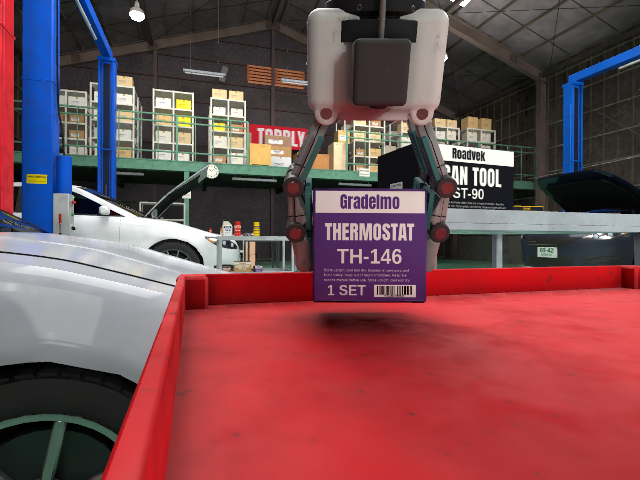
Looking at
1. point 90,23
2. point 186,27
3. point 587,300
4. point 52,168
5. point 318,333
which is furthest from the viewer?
point 186,27

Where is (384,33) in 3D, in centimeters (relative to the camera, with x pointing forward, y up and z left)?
(23.3, 11.9, -3.7)

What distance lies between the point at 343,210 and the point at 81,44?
721.56 inches

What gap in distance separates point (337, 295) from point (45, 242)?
4.455 feet

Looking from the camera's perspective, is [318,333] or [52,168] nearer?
[318,333]

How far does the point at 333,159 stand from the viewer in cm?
1331.3

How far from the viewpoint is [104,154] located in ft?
22.881

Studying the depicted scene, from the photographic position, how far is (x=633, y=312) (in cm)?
36.1

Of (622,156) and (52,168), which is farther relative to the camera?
(622,156)

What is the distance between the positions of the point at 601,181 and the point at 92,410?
259.95 inches

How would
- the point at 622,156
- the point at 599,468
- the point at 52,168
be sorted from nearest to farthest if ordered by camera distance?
the point at 599,468, the point at 52,168, the point at 622,156

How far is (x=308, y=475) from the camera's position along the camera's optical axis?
11.0 centimetres

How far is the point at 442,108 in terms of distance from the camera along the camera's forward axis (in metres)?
19.716

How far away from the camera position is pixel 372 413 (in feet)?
0.489

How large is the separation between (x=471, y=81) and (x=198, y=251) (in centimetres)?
1589.6

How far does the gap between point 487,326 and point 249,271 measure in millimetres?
4208

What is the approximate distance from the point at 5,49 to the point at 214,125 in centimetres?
916.5

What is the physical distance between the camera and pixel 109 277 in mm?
1063

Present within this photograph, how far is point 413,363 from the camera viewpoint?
210 mm

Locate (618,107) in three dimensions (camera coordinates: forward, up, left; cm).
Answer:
(1257.5, 413.1, -930.6)

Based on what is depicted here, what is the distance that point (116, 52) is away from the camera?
15396 mm

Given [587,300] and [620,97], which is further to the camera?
[620,97]

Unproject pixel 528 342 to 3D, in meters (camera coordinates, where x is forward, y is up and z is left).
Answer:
(0.254, -0.064, -0.131)
